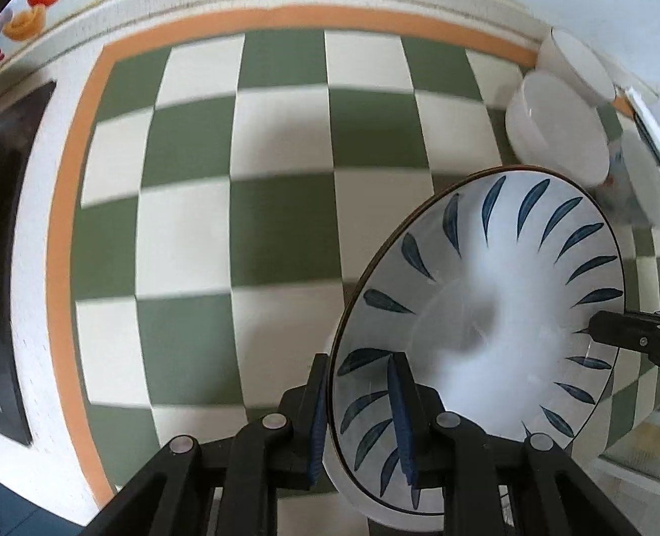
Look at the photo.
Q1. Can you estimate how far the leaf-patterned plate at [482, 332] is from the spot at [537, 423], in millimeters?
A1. Approx. 75 mm.

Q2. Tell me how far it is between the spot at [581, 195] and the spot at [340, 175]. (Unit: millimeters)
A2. Approx. 160 mm.

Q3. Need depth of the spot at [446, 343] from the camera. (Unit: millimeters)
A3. Approx. 141 mm.

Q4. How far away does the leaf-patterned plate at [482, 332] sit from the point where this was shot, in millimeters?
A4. Approx. 145 mm.

